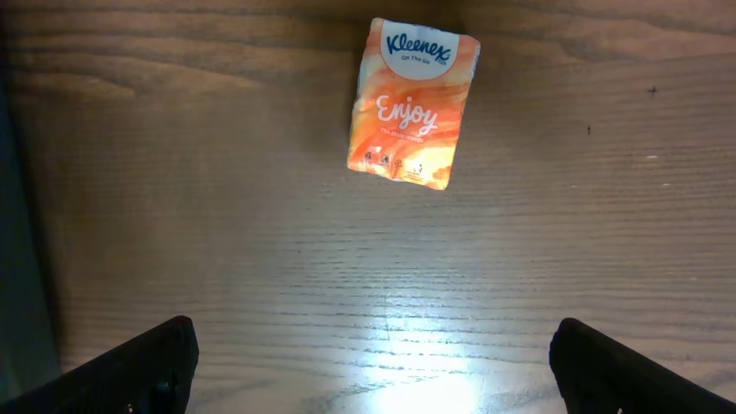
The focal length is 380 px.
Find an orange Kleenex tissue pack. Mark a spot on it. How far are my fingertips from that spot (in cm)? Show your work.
Where the fingertips would meet: pixel (368, 339), depth ≈ 9.5 cm
Orange Kleenex tissue pack: pixel (420, 59), depth ≈ 17.1 cm
Forward = object depth - fingertip depth = 17.1 - 9.5 = 7.6 cm
Right of the fingertips ≈ 2.3 cm
Down from the fingertips ≈ -10.2 cm
Distance = √(forward² + right² + down²) = √(7.6² + 2.3² + (-10.2)²) = 12.9 cm
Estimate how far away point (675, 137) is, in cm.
20.2
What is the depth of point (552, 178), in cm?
20.9
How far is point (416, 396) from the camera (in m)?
0.233
